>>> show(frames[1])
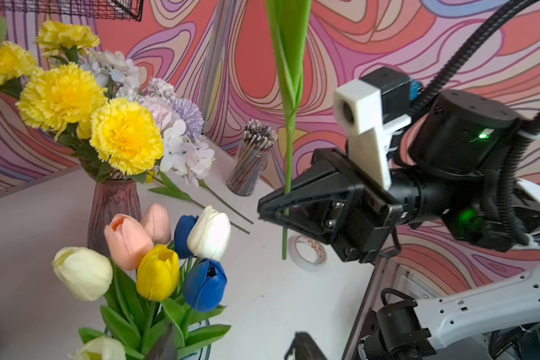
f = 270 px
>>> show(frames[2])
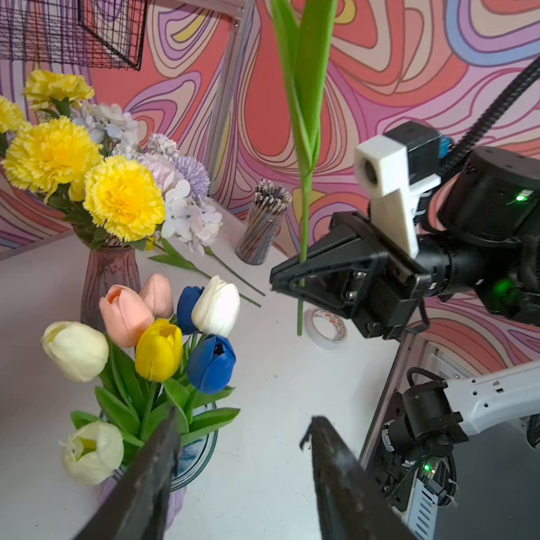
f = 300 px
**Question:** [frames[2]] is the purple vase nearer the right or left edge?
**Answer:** left

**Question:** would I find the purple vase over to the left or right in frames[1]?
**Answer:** left

